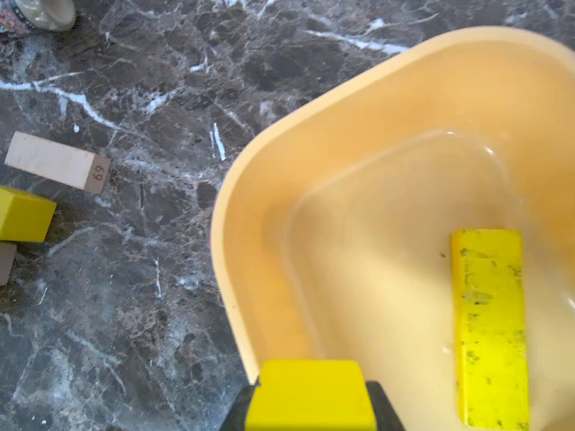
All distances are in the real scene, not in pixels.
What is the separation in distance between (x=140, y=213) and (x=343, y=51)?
0.570 feet

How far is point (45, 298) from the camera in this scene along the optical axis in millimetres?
234

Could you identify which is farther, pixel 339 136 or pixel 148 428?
pixel 148 428

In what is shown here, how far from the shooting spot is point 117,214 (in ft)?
0.75

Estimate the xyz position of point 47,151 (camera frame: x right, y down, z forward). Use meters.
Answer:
(-0.171, -0.042, 0.233)

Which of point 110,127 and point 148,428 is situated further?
point 110,127

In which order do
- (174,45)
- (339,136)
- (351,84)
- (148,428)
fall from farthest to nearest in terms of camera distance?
(174,45)
(148,428)
(339,136)
(351,84)

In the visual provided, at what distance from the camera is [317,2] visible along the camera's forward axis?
0.697ft

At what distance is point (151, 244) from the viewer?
218mm

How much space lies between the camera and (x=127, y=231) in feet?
0.74

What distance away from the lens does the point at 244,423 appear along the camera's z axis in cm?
7.4

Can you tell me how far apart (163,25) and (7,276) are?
8.33 inches

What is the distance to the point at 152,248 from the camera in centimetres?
21.8

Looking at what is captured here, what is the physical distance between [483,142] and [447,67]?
0.06 metres

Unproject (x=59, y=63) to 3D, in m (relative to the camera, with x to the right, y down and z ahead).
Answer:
(-0.181, -0.113, 0.262)

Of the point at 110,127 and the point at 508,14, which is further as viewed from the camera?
the point at 110,127

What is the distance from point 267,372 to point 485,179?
0.500 ft

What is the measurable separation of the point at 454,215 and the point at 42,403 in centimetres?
29.6

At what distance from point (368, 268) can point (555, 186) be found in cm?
9.8

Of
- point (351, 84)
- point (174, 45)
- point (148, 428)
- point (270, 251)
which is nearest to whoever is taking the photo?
point (351, 84)

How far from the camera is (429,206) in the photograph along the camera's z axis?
17.0 centimetres

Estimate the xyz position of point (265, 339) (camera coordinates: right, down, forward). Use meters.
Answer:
(-0.009, 0.050, 0.130)

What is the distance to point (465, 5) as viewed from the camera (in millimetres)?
186
